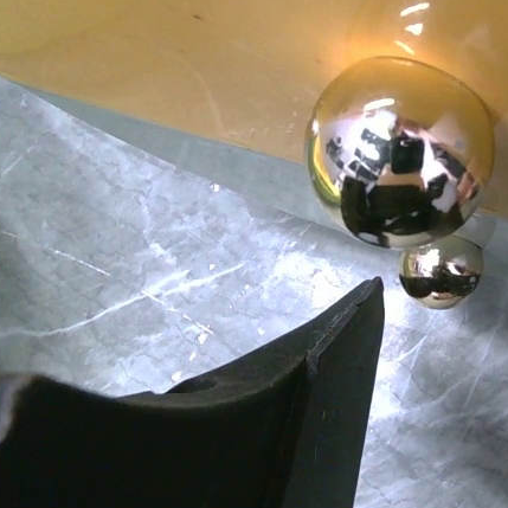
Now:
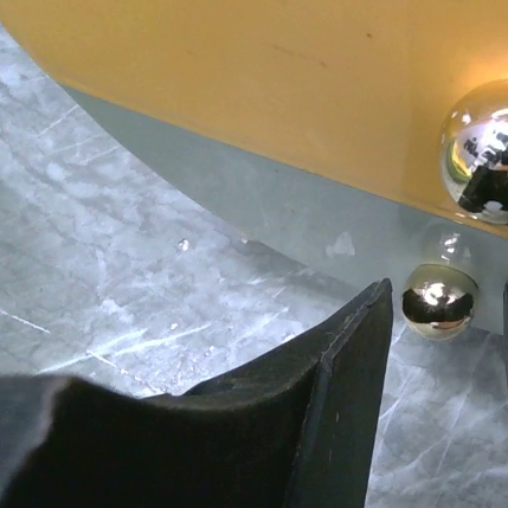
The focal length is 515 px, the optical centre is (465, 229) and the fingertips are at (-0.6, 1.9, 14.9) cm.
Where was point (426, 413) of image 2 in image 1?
[454, 350]
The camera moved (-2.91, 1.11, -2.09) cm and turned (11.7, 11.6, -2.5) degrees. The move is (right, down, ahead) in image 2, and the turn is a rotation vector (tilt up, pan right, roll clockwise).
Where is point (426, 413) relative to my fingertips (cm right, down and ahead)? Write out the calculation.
Same point in image 1: (454, 350)
Lens distortion: small
Without the rotation = (454, 350) rotated by (-11.7, -11.6, 2.5) degrees = (334, 471)
Disparity in x = 334 - 426 = -92 px
Pixels from centre = 334 - 465 = -131 px
Depth = (focal length * move right - pixels from centre * move ahead) / disparity = (515 * (-2.91) - (-131) * (-2.09)) / (-92) = (-1498.65 - 273.79) / (-92) = -1772.44 / (-92) = 19.3 cm
Right of the camera = (x - centre x) * depth / focal length = (426 - 465) * 19.3 / 515 = -1.5 cm
Down from the camera = (y - centre y) * depth / focal length = (413 - 229) * 19.3 / 515 = 6.9 cm
From the fingertips = (right, down, depth) - fingertips = (-1.5, 6.9, 19.3) - (-0.6, 1.9, 14.9) = (-0.9, 5.0, 4.4) cm
Would closing now pinch that exact spot? no
